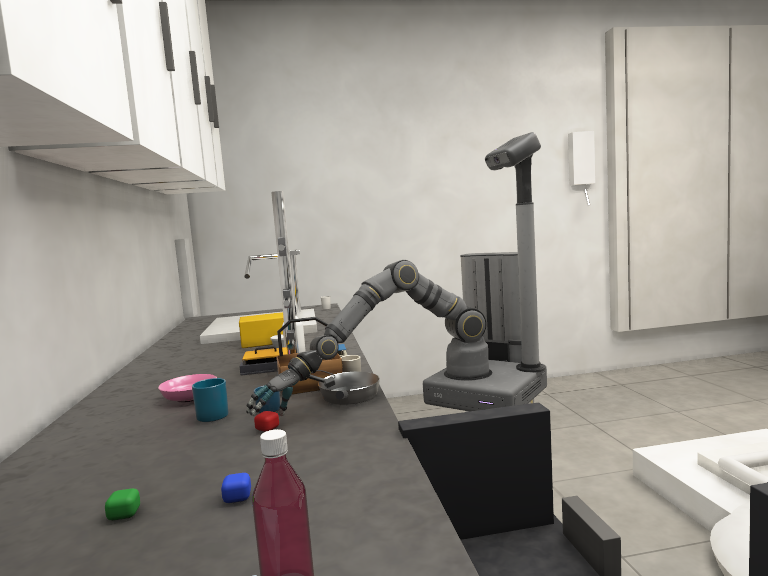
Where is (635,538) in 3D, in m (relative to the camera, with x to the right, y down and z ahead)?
(1.031, 1.027, 2.104)

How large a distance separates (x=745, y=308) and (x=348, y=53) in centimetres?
384.4

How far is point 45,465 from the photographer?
1.169 metres

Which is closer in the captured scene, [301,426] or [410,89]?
[301,426]

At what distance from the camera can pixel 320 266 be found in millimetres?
3825

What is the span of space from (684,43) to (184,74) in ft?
12.422

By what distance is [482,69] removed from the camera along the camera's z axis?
386.0cm

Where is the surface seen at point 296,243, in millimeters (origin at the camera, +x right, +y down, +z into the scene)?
(-644, -327, 3778)

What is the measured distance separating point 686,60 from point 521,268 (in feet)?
11.681

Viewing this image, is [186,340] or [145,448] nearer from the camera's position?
[145,448]

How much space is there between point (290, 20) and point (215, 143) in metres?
1.321

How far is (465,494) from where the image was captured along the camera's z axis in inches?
47.75

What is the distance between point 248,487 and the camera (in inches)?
37.27

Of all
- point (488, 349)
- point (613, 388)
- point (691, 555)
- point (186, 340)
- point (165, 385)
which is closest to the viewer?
point (165, 385)

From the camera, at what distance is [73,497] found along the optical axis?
1.009 m

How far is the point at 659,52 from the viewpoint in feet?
12.982

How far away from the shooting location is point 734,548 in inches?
71.82

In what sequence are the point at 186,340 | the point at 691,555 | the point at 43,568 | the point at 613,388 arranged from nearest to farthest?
1. the point at 43,568
2. the point at 691,555
3. the point at 186,340
4. the point at 613,388

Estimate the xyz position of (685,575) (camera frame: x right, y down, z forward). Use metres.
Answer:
(1.101, 1.050, 1.874)

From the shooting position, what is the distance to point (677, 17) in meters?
4.066

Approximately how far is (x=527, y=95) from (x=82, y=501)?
3.884 m

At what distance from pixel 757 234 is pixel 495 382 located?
3.995m

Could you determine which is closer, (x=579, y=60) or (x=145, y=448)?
(x=145, y=448)
